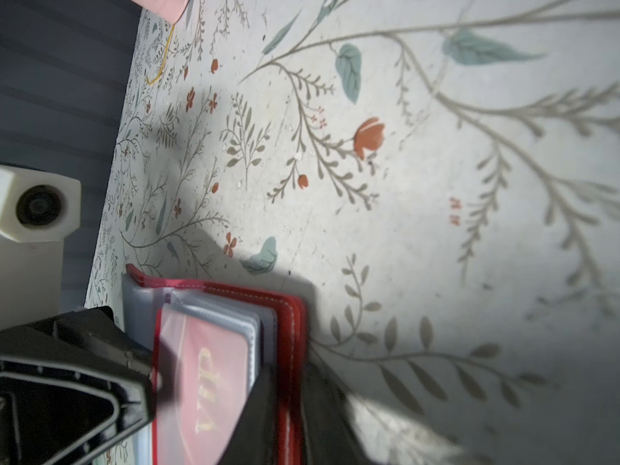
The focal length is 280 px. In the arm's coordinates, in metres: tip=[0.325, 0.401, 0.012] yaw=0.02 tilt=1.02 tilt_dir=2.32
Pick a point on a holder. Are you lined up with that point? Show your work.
Holder: pixel (291, 322)
Spot straight below the gripper: (294, 382)
Offset right in the picture ≈ 0.004 m
Offset up in the picture ≈ 0.018 m
Picture right, in the arm's axes = (cos(yaw), sin(yaw)) = (cos(0.02), sin(0.02)) = (1.000, 0.020)
Picture up, in the arm's axes = (-sin(yaw), cos(yaw)) = (-0.020, 1.000)
Move = offset right × picture right + offset up × picture up = 0.004 × (1.000, 0.020) + 0.018 × (-0.020, 1.000) = (0.004, 0.018) m
Target = tip + move = (0.325, 0.401) + (0.004, 0.018) = (0.329, 0.419) m
Length of the move = √(0.004² + 0.018²) = 0.018 m
Lined up (within 0.02 m)? 0.018 < 0.02, so yes
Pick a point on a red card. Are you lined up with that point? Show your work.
Red card: pixel (202, 380)
Spot straight below the gripper: (294, 382)
Offset right in the picture ≈ -0.027 m
Offset up in the picture ≈ -0.001 m
Picture right, in the arm's axes = (cos(yaw), sin(yaw)) = (cos(0.02), sin(0.02)) = (1.000, 0.020)
Picture up, in the arm's axes = (-sin(yaw), cos(yaw)) = (-0.020, 1.000)
Move = offset right × picture right + offset up × picture up = -0.027 × (1.000, 0.020) + (-0.001) × (-0.020, 1.000) = (-0.027, -0.002) m
Target = tip + move = (0.325, 0.401) + (-0.027, -0.002) = (0.298, 0.399) m
Length of the move = √((-0.027)² + (-0.002)²) = 0.027 m
Lined up (within 0.02 m)? 0.027 ≥ 0.02, so no
